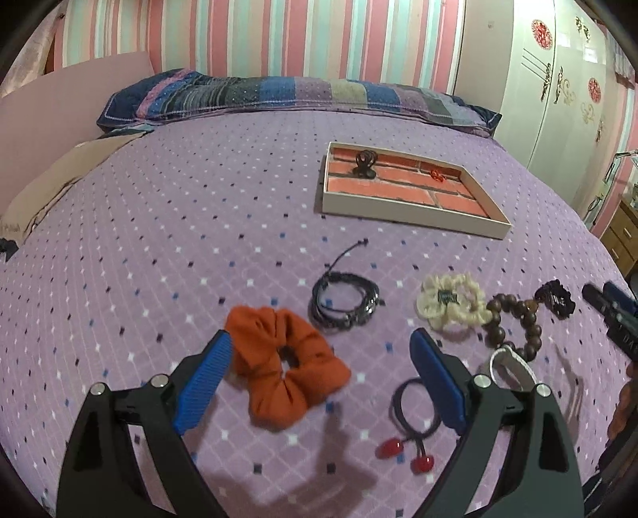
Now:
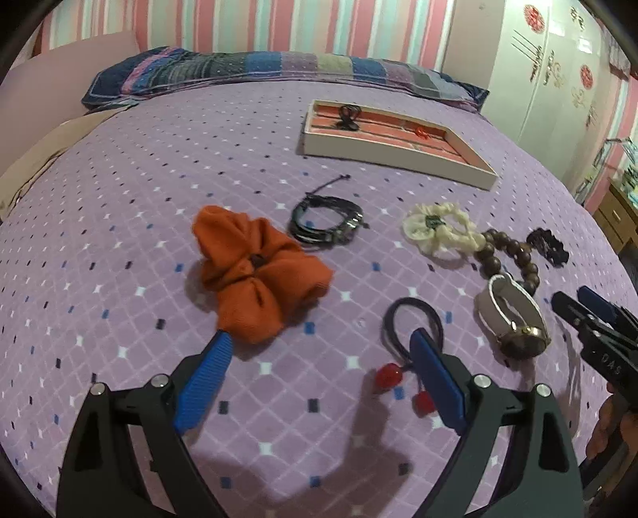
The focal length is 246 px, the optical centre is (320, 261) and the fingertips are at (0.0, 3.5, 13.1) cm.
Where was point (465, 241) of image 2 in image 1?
[472, 319]
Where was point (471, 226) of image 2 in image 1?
[481, 295]
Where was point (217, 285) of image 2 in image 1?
[249, 376]
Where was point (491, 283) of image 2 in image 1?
[492, 358]
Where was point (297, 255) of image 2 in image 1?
[321, 358]
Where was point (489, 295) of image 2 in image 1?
[489, 369]
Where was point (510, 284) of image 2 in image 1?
[511, 356]
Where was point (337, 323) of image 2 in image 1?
[353, 403]
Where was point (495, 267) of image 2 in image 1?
[499, 337]
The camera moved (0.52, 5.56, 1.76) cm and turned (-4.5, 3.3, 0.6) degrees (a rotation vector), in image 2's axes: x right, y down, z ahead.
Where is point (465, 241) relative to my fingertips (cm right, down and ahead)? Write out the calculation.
Same point in image 1: (472, 319)
Lens distortion: too large to triangulate
Depth by eye ~ 18.9 cm
Right of the camera ~ 12.8 cm
Down from the camera ~ -1.8 cm
Offset = (right, down, depth) - fingertips = (12.8, -1.8, 18.9) - (0.0, 3.5, 13.1) = (12.8, -5.3, 5.8) cm
Between the fingers? no
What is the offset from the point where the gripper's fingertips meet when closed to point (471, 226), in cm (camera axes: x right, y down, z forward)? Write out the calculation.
Same point in image 1: (481, 295)
Lens distortion: too large to triangulate
Depth by eye ~ 22.4 cm
Right of the camera ~ 16.2 cm
Down from the camera ~ -3.8 cm
Offset = (right, down, depth) - fingertips = (16.2, -3.8, 22.4) - (0.0, 3.5, 13.1) = (16.2, -7.3, 9.3) cm
Between the fingers? no
